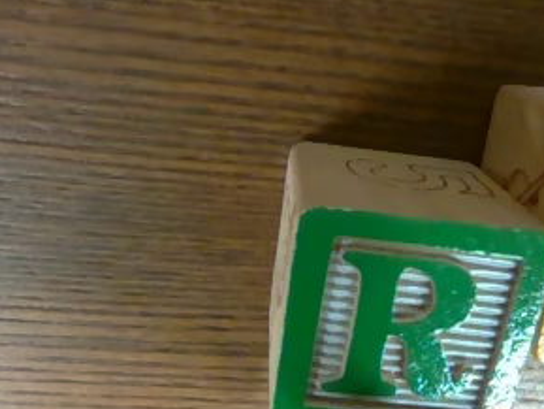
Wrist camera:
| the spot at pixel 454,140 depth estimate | 10 centimetres |
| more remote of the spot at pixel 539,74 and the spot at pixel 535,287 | The spot at pixel 539,74 |
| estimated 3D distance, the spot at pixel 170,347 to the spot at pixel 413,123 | 6 centimetres |
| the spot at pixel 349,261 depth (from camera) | 7 centimetres |
